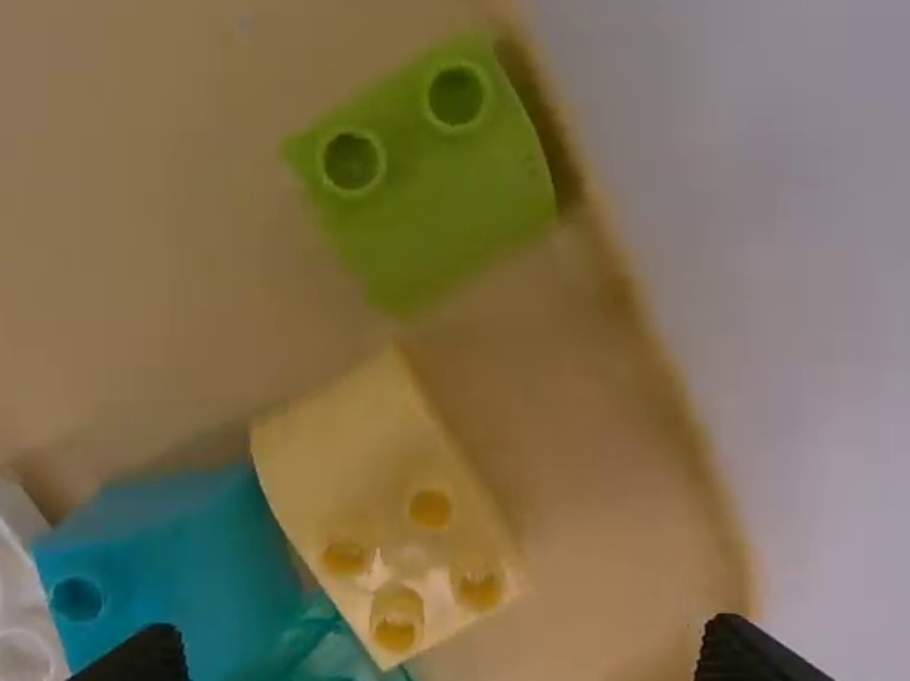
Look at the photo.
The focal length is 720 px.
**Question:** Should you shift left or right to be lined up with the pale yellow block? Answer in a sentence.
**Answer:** The side of the gripper that the pale yellow block is on is the left.

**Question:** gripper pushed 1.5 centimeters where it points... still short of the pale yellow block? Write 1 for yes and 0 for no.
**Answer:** 1

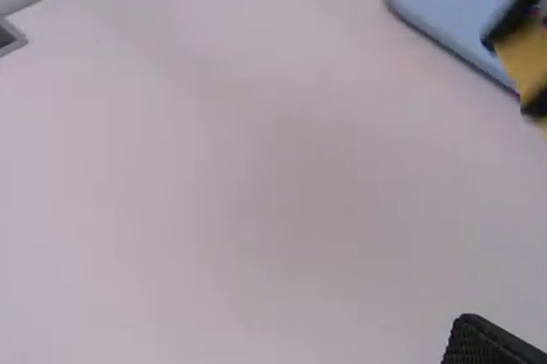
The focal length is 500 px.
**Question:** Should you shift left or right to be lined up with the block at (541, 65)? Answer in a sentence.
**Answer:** The side of the gripper that the block at (541, 65) is on is the right.

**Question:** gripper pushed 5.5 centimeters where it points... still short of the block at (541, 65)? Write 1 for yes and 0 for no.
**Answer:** 1

